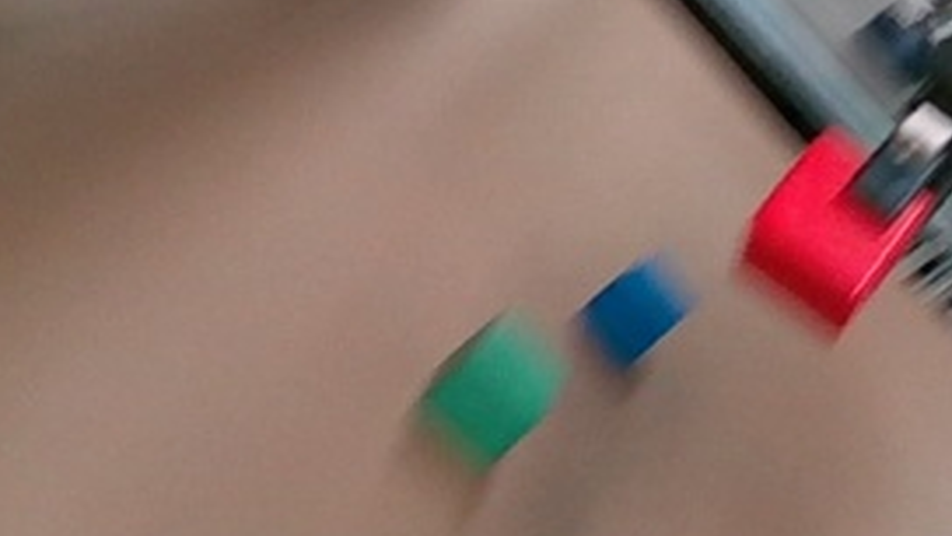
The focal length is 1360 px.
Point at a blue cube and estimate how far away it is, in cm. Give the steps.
Pixel: (642, 306)
Endpoints: (600, 346), (671, 275)
Size in the image = sqrt((671 - 600)**2 + (346 - 275)**2) = 100 px
Actual size ~ 6.9 cm
Distance from the camera = focal length * actual size / size in the image = 1360 * 6.9 / 100 = 93.8 cm
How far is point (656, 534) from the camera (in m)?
0.797
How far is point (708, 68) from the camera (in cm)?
164.6
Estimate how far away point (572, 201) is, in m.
1.048
